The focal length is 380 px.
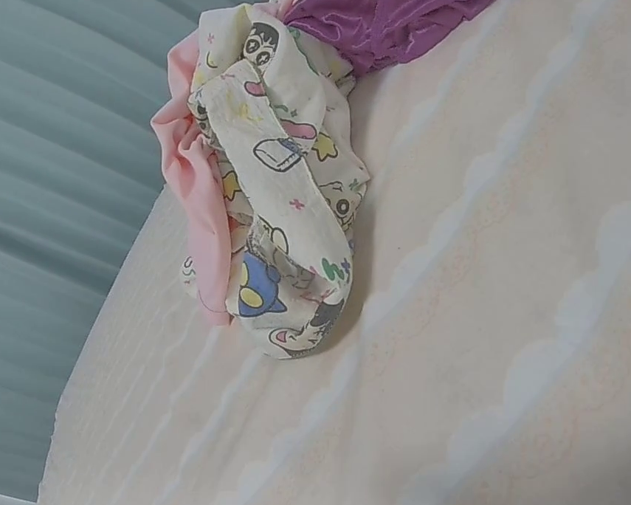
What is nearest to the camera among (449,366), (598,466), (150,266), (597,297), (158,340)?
(598,466)

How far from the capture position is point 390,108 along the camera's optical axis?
28.1 centimetres

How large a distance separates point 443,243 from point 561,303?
64mm

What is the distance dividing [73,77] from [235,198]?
1.401 metres

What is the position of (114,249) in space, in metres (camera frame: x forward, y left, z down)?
(1.515, 0.843, -0.042)

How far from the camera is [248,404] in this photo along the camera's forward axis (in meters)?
0.229

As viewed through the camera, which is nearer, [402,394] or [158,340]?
[402,394]

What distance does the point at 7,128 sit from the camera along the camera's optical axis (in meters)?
1.192

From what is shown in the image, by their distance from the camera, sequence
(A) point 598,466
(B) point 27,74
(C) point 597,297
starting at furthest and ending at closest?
(B) point 27,74 → (C) point 597,297 → (A) point 598,466

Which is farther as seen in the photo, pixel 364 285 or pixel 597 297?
pixel 364 285

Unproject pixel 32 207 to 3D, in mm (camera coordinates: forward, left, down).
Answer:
(1324, 1115, -239)

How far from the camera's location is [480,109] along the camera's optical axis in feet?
0.671

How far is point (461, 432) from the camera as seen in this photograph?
0.404ft

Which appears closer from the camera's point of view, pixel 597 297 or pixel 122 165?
pixel 597 297

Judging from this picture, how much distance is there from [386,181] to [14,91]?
61.79 inches

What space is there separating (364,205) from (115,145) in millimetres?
1443

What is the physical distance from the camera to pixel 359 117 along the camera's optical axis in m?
0.313

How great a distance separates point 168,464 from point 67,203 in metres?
1.451

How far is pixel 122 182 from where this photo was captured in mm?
1442

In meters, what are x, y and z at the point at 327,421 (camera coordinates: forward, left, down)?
(0.173, -0.007, 0.080)

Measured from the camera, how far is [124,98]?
52.83 inches

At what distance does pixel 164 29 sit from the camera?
131.5 cm

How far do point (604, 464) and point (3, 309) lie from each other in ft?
6.502
